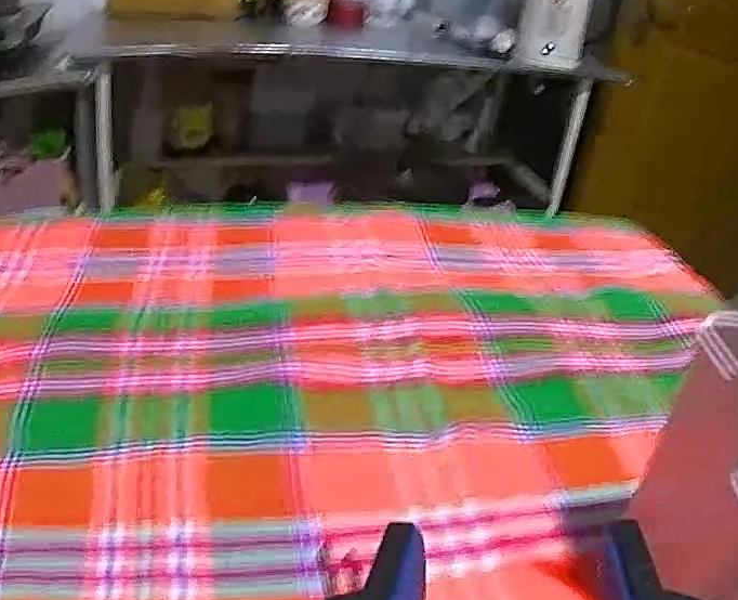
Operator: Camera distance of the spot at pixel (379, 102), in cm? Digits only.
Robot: 160.9
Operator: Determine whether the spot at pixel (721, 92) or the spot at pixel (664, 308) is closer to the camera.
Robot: spot at pixel (664, 308)
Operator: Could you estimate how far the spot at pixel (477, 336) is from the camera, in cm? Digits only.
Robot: 44.9
